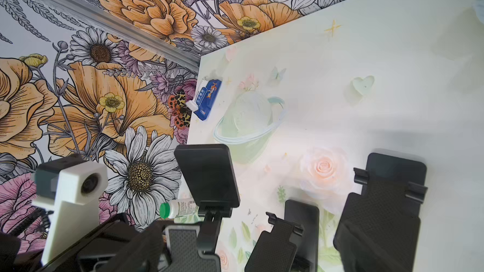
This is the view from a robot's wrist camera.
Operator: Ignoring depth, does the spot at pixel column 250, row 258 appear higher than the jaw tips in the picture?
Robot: no
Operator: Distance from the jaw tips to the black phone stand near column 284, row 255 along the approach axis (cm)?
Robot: 10.6
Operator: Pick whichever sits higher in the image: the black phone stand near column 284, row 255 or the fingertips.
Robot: the fingertips
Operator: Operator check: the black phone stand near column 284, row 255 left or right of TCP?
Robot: right
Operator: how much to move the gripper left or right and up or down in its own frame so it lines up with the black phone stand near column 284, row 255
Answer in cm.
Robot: 5.2 right, 20.5 down
